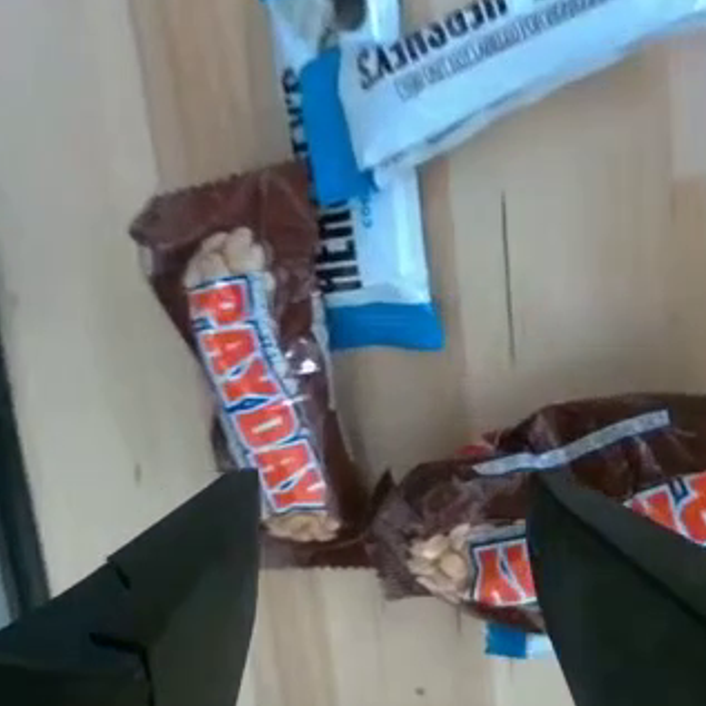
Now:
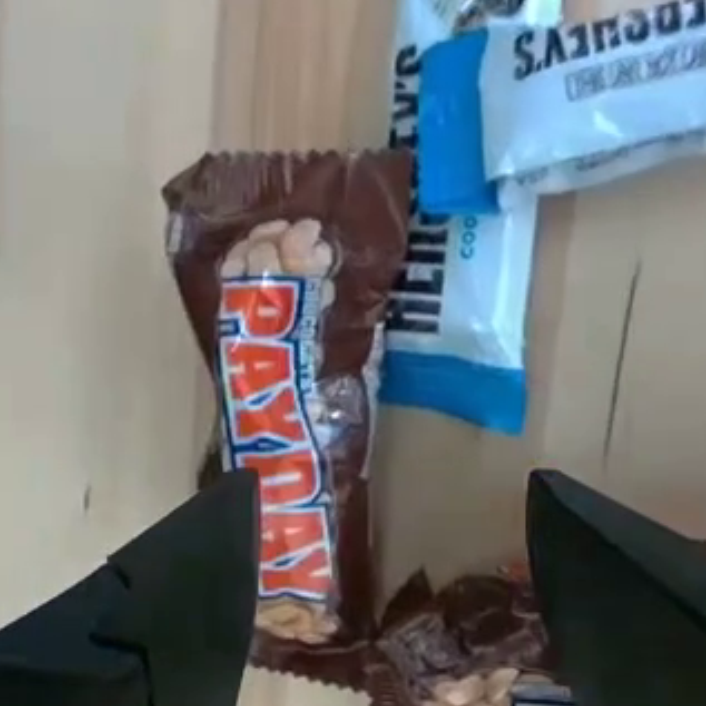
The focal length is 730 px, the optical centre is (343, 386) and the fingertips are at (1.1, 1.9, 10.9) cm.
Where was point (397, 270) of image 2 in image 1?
[317, 249]
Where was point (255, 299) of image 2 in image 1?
[215, 298]
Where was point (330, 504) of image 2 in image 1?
[310, 435]
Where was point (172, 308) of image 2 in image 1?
[158, 315]
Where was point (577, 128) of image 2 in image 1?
[414, 119]
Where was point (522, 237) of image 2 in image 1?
[408, 199]
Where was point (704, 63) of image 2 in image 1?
[489, 53]
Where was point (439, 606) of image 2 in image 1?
[401, 492]
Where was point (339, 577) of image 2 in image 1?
[332, 486]
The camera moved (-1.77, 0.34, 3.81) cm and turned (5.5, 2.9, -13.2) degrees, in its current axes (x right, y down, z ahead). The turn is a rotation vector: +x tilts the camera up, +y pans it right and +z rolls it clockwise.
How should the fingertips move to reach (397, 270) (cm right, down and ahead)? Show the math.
Match in image 1: (317, 249)
Lens distortion: small
Corrected for the turn = (317, 249) rotated by (-5.5, -2.9, 13.2) degrees = (304, 313)
Disparity in x = 304 - 397 = -93 px
Pixels from centre = 304 - 343 = -39 px
Depth = (focal length * move right - pixels from centre * move ahead) / disparity = (730 * (-1.77) - (-39) * 3.81) / (-93) = (-1292.1 - (-148.59)) / (-93) = -1143.51 / (-93) = 12.3 cm
Right of the camera = (x - centre x) * depth / focal length = (397 - 343) * 12.3 / 730 = 0.9 cm
Down from the camera = (y - centre y) * depth / focal length = (270 - 386) * 12.3 / 730 = -2.0 cm
Offset = (right, down, depth) - fingertips = (0.9, -2.0, 12.3) - (1.1, 1.9, 10.9) = (-0.2, -3.9, 1.4) cm
Would closing now pinch that exact spot? no
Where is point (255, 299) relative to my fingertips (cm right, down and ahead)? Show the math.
Match in image 1: (215, 298)
Lens distortion: small
Corrected for the turn = (215, 298) rotated by (-5.5, -2.9, 13.2) degrees = (194, 336)
Disparity in x = 194 - 255 = -61 px
Pixels from centre = 194 - 343 = -149 px
Depth = (focal length * move right - pixels from centre * move ahead) / disparity = (730 * (-1.77) - (-149) * 3.81) / (-61) = (-1292.1 - (-567.69)) / (-61) = -724.41 / (-61) = 11.9 cm
Right of the camera = (x - centre x) * depth / focal length = (255 - 343) * 11.9 / 730 = -1.4 cm
Down from the camera = (y - centre y) * depth / focal length = (299 - 386) * 11.9 / 730 = -1.4 cm
Offset = (right, down, depth) - fingertips = (-1.4, -1.4, 11.9) - (1.1, 1.9, 10.9) = (-2.5, -3.3, 1.0) cm
Would closing now pinch that exact spot? no
